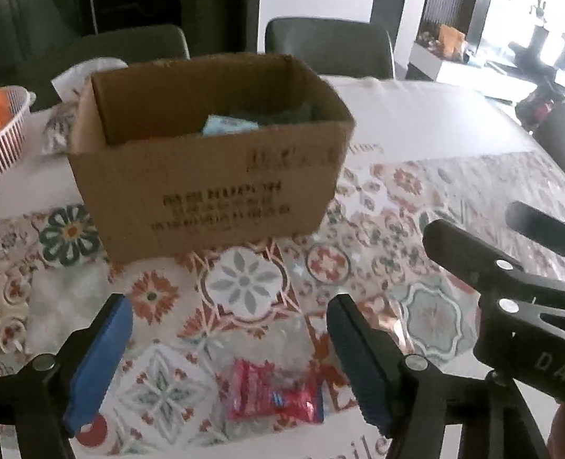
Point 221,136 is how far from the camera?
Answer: Point 221,136 sits about 0.221 meters away.
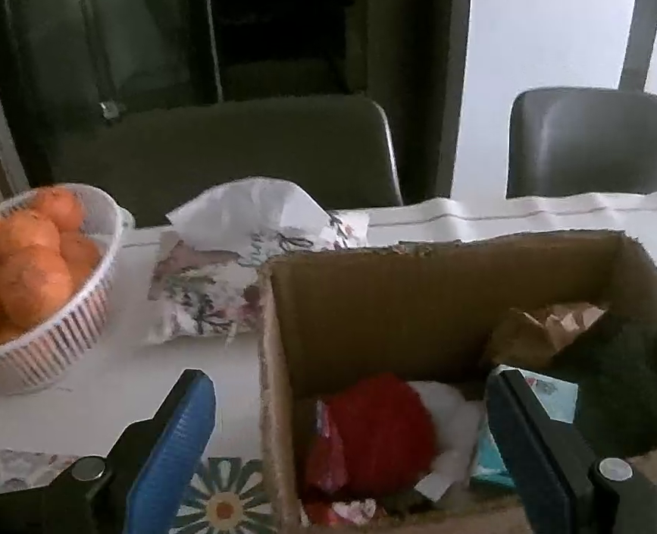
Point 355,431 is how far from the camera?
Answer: Point 355,431 sits about 0.251 meters away.
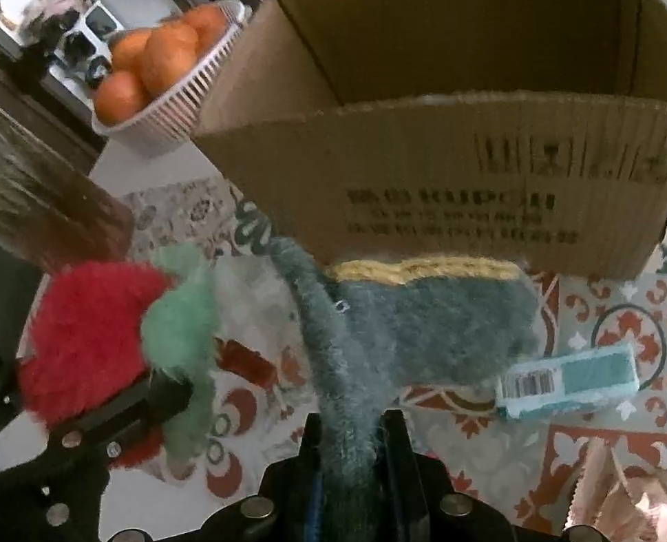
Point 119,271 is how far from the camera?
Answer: Point 119,271 sits about 0.127 meters away.
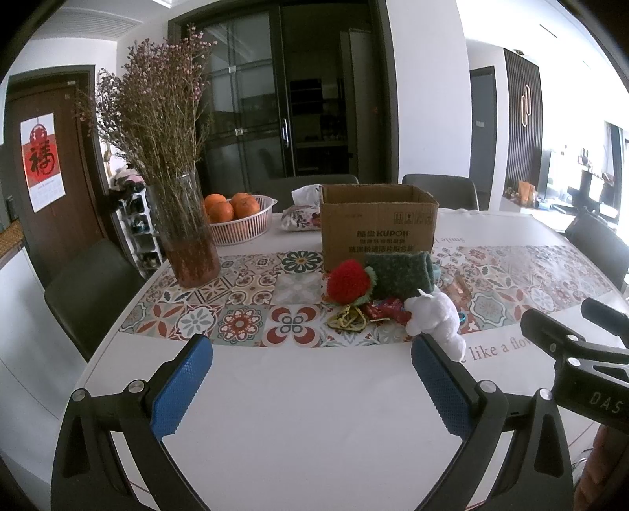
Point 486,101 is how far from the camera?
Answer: Point 486,101 sits about 1.944 meters away.
